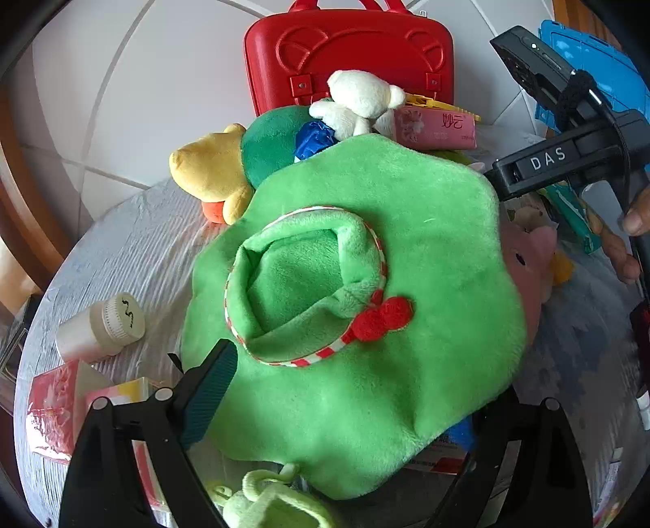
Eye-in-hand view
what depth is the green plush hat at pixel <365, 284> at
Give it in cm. approximately 10.5 centimetres
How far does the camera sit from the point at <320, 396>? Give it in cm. approximately 9.8 centimetres
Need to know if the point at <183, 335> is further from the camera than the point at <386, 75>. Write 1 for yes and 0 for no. 0
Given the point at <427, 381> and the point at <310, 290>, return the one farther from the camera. the point at <310, 290>
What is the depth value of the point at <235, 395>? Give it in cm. approximately 12.1 centimetres
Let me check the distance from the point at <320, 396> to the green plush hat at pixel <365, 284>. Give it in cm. approximately 5.2 centimetres
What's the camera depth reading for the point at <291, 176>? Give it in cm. approximately 16.7 centimetres
